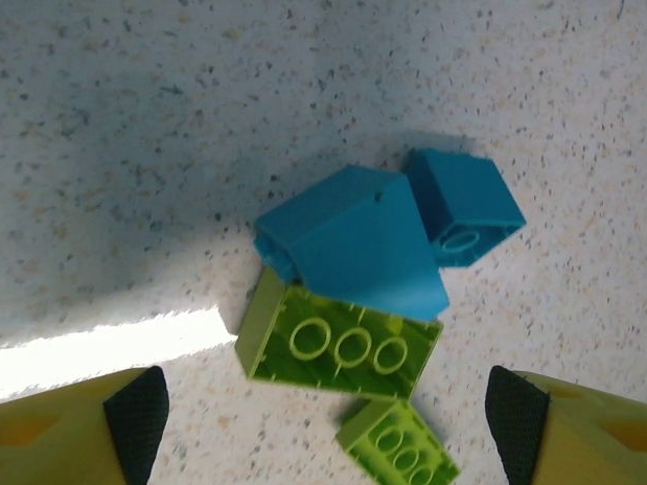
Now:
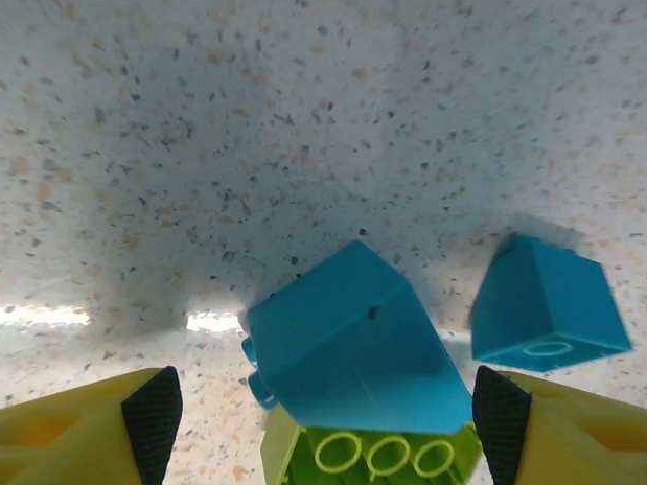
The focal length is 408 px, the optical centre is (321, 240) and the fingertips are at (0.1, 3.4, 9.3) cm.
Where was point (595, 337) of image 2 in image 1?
[492, 219]
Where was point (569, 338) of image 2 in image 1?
[469, 224]
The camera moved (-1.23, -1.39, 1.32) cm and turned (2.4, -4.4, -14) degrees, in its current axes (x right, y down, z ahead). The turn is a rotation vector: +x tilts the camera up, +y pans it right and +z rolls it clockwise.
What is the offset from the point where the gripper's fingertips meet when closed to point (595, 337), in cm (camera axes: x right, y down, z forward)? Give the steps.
Match in image 1: (492, 219)
Lens distortion: small
With the camera's turn undone = (492, 219) rotated by (-2.4, 4.4, 14) degrees = (528, 283)
Shift in x = 528 - 595 = -67 px
Pixels from centre = 528 - 321 = 207 px
Depth = (focal length × move right - pixels from centre × move ahead) / shift = (408 × (-1.23) - 207 × 1.32) / (-67) = (-501.84 - 273.24) / (-67) = -775.08 / (-67) = 11.6 cm
Right of the camera = (x - centre x) × depth / focal length = (595 - 321) × 11.6 / 408 = 7.8 cm
Down from the camera = (y - centre y) × depth / focal length = (337 - 240) × 11.6 / 408 = 2.8 cm
Offset = (right, down, depth) - fingertips = (7.8, 2.8, 11.6) - (0.1, 3.4, 9.3) = (7.7, -0.6, 2.3) cm
Between the fingers? no
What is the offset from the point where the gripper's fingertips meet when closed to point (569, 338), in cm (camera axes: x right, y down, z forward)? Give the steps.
Match in image 1: (469, 224)
Lens distortion: small
With the camera's turn undone = (469, 224) rotated by (-2.4, 4.4, 14) degrees = (503, 282)
Shift in x = 503 - 569 = -66 px
Pixels from centre = 503 - 321 = 182 px
Depth = (focal length × move right - pixels from centre × move ahead) / shift = (408 × (-1.23) - 182 × 1.32) / (-66) = (-501.84 - 240.24) / (-66) = -742.08 / (-66) = 11.2 cm
Right of the camera = (x - centre x) × depth / focal length = (569 - 321) × 11.2 / 408 = 6.8 cm
Down from the camera = (y - centre y) × depth / focal length = (338 - 240) × 11.2 / 408 = 2.7 cm
Offset = (right, down, depth) - fingertips = (6.8, 2.7, 11.2) - (0.1, 3.4, 9.3) = (6.7, -0.7, 1.9) cm
Between the fingers? no
